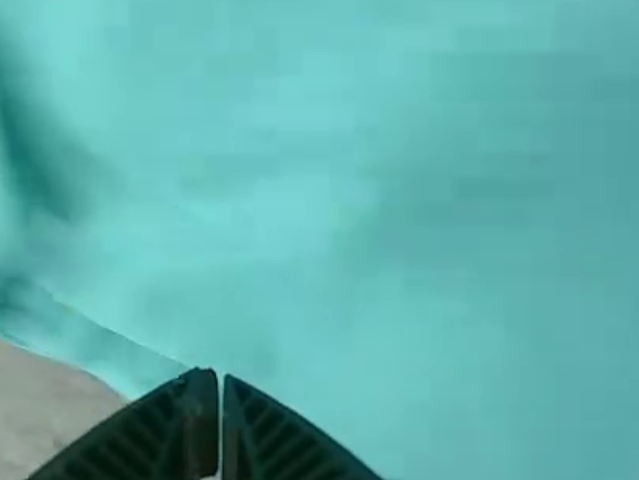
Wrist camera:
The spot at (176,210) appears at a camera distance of 17.3 cm.
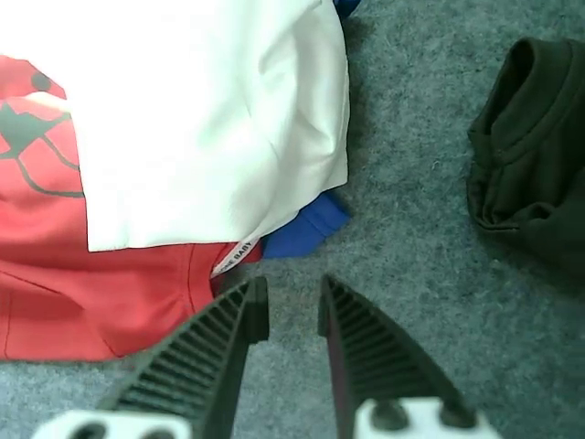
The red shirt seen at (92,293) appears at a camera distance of 22.4 cm.
